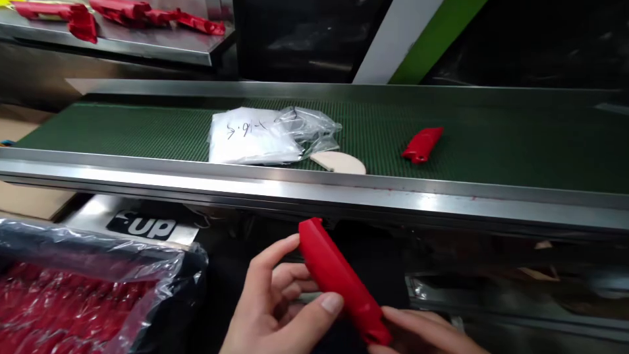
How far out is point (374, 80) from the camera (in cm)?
56.4

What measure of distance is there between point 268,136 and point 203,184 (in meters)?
0.152

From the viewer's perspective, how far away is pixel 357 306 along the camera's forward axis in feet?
0.482

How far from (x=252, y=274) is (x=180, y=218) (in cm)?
47.3

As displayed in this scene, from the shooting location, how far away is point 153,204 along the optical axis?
0.514 metres

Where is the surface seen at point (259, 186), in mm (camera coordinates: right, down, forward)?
(-85, 20, 311)

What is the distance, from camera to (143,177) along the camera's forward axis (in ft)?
1.013

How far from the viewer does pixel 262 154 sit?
0.343 meters

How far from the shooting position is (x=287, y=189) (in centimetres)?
31.5

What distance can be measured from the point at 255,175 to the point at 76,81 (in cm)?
60.4

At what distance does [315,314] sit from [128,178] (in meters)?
0.378

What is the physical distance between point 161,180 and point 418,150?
1.392 ft

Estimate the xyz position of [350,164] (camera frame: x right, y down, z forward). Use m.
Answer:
(0.054, -0.025, 0.353)

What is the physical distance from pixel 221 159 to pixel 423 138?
0.344 metres

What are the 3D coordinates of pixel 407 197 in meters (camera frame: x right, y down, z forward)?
(0.130, 0.041, 0.328)

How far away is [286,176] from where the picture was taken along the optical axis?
1.069 ft

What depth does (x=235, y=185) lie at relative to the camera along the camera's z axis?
30.5 cm

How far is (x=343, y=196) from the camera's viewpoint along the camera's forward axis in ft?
1.057
